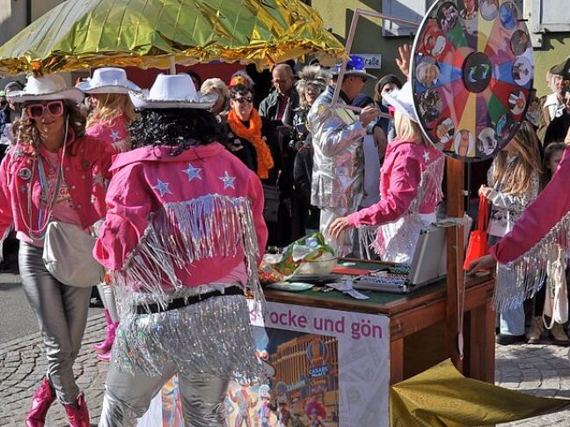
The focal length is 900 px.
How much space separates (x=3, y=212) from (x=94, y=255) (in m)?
1.60

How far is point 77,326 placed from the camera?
4.76m

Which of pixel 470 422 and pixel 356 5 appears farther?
pixel 356 5

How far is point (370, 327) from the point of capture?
3.48 m

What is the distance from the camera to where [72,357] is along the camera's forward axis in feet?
15.5

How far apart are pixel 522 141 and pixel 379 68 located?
5.27 m

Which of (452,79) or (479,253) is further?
(479,253)

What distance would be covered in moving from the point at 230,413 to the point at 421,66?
67.5 inches

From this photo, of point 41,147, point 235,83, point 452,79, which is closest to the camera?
point 452,79

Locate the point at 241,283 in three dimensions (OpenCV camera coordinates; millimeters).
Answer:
(-169, 271, 3530)

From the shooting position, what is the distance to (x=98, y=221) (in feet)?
15.5

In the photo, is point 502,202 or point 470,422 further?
point 502,202

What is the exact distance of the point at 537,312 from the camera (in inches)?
271

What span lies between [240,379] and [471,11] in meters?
1.72

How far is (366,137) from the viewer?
802cm

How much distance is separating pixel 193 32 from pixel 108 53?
47cm

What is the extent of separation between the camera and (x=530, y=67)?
3.92 metres

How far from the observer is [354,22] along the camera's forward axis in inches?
145

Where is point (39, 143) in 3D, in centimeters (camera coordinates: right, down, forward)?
(-126, -36, 470)

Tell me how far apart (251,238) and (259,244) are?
0.12 metres

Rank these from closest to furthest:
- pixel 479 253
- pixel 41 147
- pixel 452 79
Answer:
pixel 452 79 → pixel 41 147 → pixel 479 253

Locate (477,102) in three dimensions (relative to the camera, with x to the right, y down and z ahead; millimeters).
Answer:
(789, -456, 3666)

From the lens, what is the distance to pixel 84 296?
4781 mm
